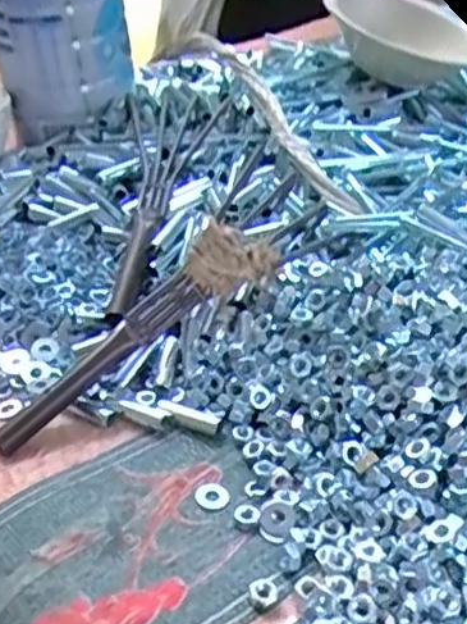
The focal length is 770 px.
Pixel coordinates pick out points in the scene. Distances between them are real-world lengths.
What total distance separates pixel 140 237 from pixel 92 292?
0.056m

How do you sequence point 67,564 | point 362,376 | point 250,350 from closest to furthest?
point 67,564 < point 362,376 < point 250,350

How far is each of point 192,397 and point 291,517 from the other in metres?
0.109

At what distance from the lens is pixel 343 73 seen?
79.9cm

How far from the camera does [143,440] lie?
1.511 ft

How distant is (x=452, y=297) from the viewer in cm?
44.8

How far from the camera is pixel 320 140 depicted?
71.9 cm

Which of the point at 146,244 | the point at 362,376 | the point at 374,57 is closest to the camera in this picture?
the point at 362,376

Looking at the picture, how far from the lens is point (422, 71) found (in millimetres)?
814

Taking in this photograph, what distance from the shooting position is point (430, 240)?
1.672ft

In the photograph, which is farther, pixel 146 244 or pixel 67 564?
pixel 146 244

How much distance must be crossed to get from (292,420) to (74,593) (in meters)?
0.159

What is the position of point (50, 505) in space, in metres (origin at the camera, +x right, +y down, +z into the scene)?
(-0.098, 0.104, 0.405)

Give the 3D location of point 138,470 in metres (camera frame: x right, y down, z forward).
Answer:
(-0.055, 0.091, 0.437)

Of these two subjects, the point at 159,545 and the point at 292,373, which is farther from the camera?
the point at 292,373

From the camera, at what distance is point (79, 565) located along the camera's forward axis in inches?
14.84

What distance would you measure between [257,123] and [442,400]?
39.3 cm

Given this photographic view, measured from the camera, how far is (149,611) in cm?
35.5

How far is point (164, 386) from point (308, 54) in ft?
1.618

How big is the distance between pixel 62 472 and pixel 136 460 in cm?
4.3

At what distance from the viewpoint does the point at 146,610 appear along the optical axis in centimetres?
35.5

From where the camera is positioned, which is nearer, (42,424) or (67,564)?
(67,564)

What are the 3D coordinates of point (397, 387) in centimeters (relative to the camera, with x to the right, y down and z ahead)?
(9.0, 4.2, 42.1)
